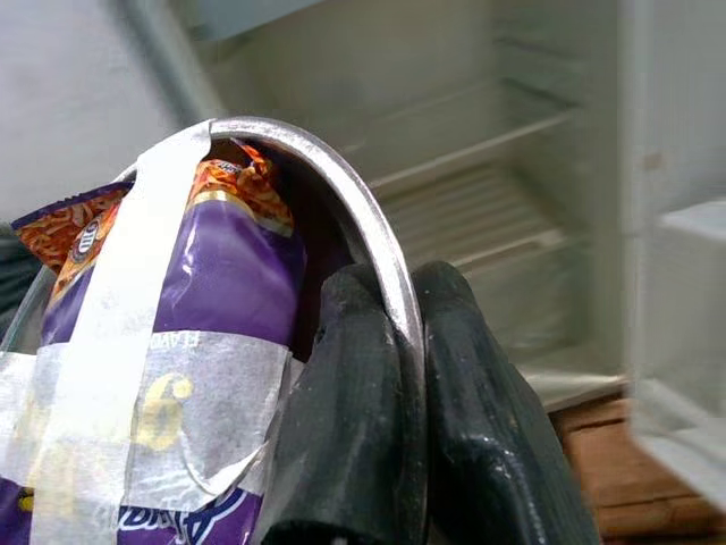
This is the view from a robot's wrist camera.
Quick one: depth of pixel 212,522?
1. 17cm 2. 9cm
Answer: 2
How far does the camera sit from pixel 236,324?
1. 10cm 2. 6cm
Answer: 1
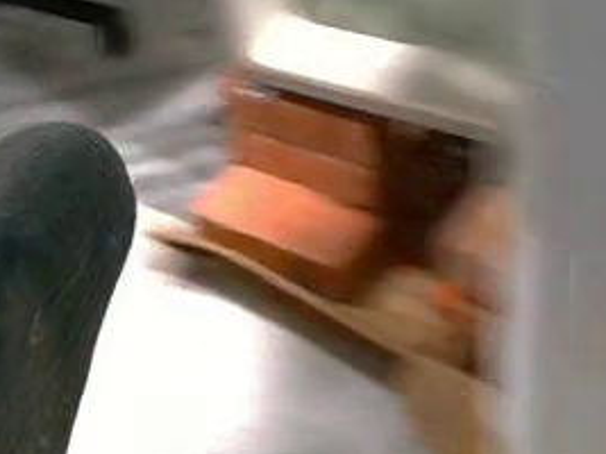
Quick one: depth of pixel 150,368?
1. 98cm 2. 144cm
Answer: 1
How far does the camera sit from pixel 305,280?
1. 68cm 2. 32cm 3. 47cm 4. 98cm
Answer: 4
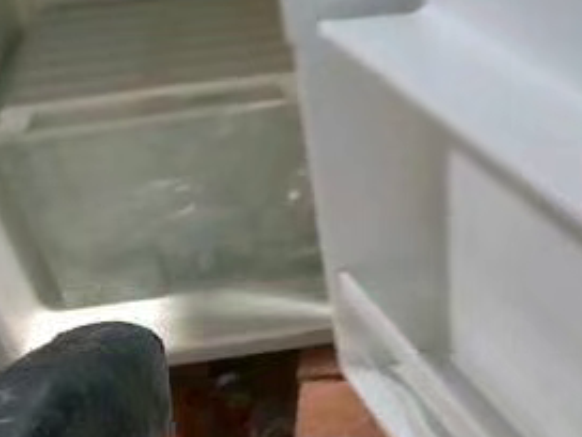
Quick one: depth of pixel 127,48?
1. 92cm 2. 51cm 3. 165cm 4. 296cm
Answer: 1
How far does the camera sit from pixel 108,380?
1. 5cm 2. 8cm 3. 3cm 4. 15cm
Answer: 2
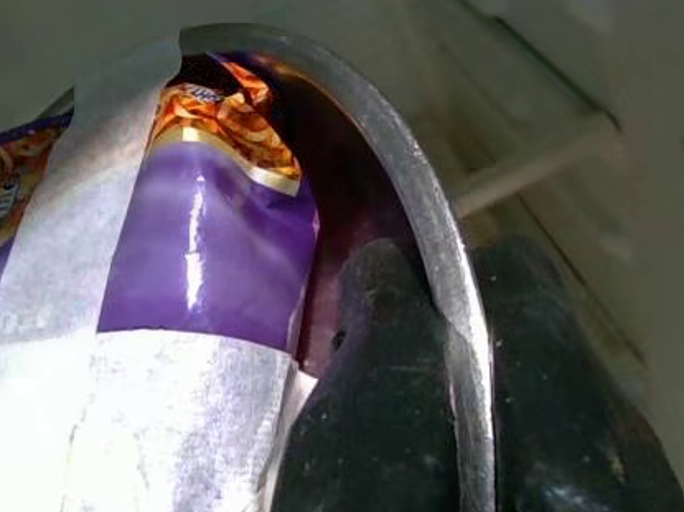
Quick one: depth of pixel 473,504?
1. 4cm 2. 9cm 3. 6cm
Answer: 3
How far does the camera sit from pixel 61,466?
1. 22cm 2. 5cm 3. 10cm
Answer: 3
